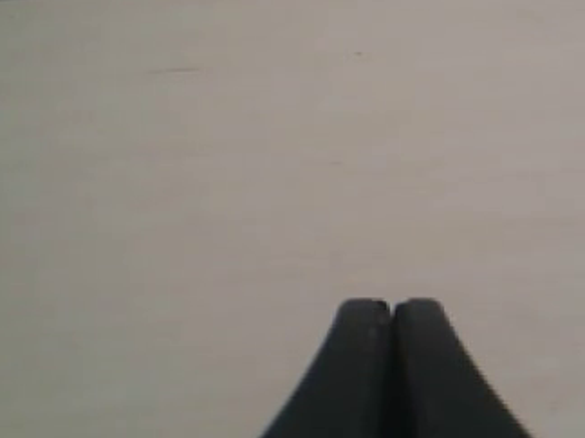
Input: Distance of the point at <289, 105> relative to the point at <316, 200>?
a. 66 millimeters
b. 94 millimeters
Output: b.
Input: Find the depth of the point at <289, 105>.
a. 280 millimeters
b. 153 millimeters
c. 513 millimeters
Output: c.
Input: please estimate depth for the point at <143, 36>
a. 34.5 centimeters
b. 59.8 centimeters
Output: b.
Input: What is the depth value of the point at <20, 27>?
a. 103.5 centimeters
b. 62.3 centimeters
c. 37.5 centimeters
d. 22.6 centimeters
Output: b.
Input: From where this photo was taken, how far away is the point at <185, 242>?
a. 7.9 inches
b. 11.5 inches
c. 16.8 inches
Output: c.
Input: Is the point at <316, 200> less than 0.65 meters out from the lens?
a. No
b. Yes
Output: b.
